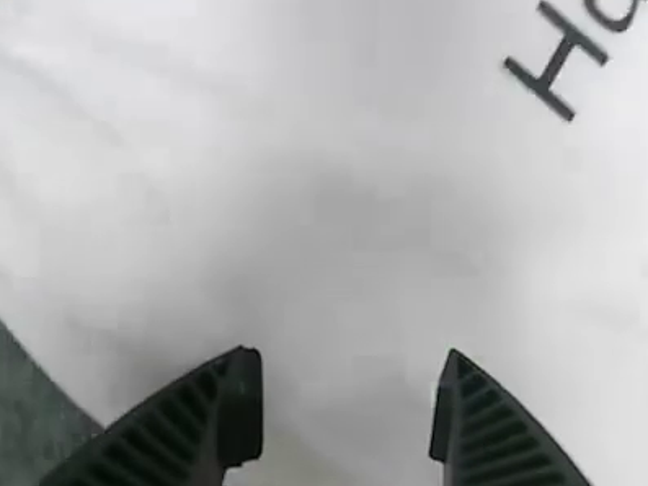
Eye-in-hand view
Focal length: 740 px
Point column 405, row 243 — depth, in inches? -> The depth is 6.6 in.
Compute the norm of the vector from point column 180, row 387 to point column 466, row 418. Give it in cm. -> Roughly 4.4 cm in a straight line.
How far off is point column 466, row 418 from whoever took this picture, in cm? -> That's 11.0 cm.
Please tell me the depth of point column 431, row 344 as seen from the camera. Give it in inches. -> The depth is 6.6 in.
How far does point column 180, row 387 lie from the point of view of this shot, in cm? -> Roughly 11.6 cm.
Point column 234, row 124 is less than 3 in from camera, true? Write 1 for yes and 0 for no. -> 0
